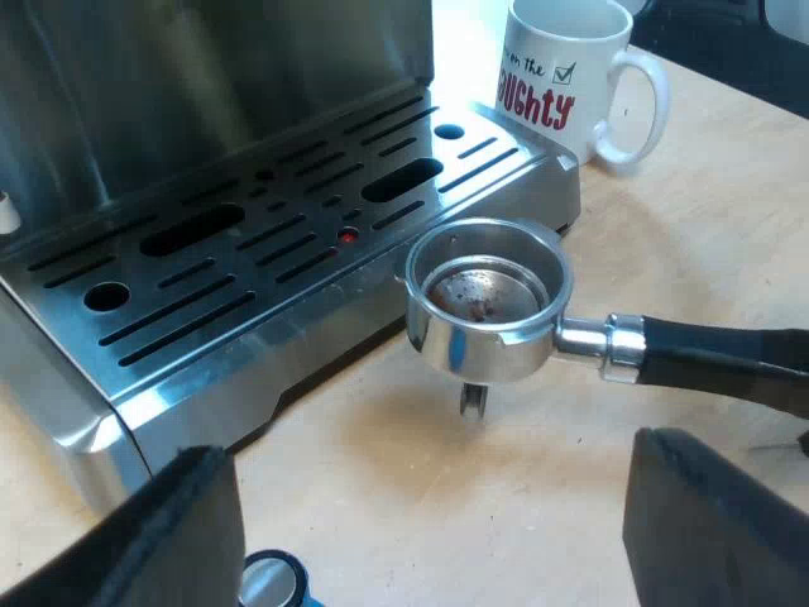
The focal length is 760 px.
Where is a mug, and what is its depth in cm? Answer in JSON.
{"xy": [569, 76], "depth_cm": 49.1}
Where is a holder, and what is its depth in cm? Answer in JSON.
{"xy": [487, 304], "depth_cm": 30.5}
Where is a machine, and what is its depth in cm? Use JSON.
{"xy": [253, 228], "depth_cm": 38.4}
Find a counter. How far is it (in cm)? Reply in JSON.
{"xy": [417, 481], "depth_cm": 35.0}
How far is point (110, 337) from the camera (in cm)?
32.5
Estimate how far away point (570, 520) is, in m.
0.34
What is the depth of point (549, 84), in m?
0.50
